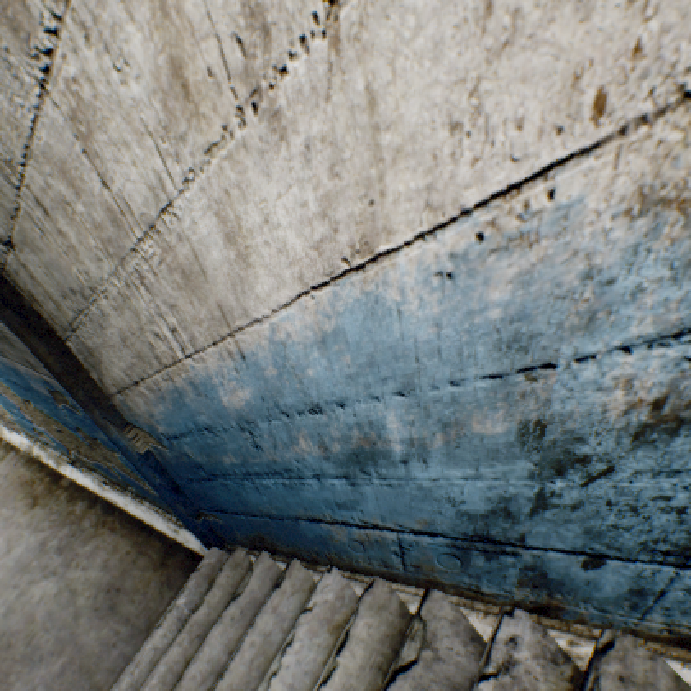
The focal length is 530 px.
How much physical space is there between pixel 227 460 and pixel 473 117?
160cm

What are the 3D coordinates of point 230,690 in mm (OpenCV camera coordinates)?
(-484, 1449, 2107)

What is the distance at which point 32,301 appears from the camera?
1743 mm

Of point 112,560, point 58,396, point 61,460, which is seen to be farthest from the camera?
point 61,460

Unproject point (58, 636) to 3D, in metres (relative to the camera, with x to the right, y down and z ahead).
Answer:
(-1.80, 1.82, 3.12)

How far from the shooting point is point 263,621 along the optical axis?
2.28 metres

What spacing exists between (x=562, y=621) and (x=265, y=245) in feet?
4.22

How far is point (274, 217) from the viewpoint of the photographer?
34.2 inches

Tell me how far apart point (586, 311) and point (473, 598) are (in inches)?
50.3

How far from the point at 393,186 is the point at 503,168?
15cm

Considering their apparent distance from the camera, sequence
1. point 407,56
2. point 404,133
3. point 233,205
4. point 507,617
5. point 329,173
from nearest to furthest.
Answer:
point 407,56 → point 404,133 → point 329,173 → point 233,205 → point 507,617

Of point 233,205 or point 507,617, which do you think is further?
point 507,617

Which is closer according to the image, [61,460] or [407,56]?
[407,56]

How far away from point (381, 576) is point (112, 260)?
1.49m

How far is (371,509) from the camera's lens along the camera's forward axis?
1.55 m

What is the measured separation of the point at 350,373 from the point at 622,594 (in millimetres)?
788

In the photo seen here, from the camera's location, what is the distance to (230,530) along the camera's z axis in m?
2.79

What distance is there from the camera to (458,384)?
93cm

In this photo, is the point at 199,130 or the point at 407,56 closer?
the point at 407,56

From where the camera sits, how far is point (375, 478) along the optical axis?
138cm

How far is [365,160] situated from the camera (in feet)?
2.32

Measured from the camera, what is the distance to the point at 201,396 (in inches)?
62.9

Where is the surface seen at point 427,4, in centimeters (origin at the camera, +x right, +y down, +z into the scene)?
(8, -34, 54)
